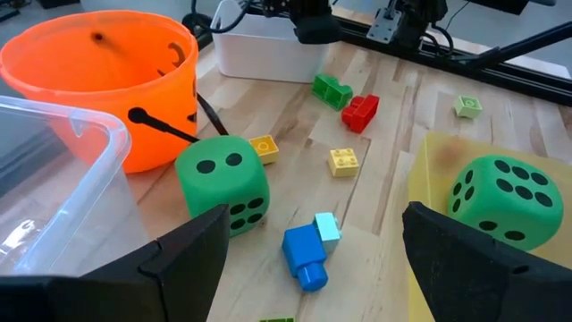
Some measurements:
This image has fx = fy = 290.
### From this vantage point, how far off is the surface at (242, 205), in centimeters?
27.7

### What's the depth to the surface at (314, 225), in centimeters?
30.1

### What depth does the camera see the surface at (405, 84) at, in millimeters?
550

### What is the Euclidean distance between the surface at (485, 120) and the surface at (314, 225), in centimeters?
40.1

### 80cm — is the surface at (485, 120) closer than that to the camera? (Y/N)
Y

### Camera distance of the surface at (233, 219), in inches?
11.4

